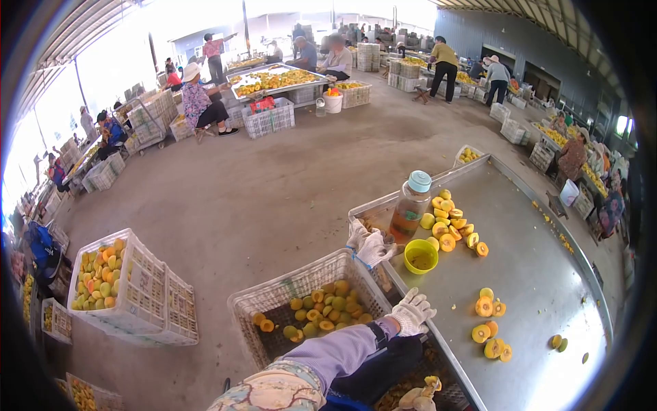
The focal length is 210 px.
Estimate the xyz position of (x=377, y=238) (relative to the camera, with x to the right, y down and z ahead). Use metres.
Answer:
(0.167, 0.106, 0.620)

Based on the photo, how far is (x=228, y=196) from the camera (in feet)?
4.704

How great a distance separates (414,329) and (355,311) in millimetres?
460

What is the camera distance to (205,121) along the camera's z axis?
1988 millimetres

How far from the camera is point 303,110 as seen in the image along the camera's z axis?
8.493ft

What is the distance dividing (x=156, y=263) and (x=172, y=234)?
61.0 cm

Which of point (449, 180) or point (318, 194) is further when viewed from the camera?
point (318, 194)

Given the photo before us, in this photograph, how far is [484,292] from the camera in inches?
19.61

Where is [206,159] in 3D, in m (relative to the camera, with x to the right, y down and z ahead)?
(-1.171, -0.444, 1.875)

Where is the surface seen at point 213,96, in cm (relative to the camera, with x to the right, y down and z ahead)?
(-128.5, -126.2, 200.1)

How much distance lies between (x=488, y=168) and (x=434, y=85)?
272.4 cm

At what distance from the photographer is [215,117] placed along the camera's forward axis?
201.6 cm

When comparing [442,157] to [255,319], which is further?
[442,157]

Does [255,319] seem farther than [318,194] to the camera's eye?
No

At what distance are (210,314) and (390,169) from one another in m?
1.591

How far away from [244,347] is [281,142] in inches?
71.42

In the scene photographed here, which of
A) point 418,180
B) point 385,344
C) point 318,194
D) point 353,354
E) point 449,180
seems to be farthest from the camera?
point 318,194

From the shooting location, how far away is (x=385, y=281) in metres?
0.633

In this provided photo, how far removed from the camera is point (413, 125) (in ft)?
7.222

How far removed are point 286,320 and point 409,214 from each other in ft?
2.364

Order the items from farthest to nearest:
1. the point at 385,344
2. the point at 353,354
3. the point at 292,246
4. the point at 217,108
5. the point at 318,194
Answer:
1. the point at 217,108
2. the point at 318,194
3. the point at 292,246
4. the point at 385,344
5. the point at 353,354

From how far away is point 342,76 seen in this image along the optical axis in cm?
272.5

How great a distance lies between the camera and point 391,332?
0.368 metres
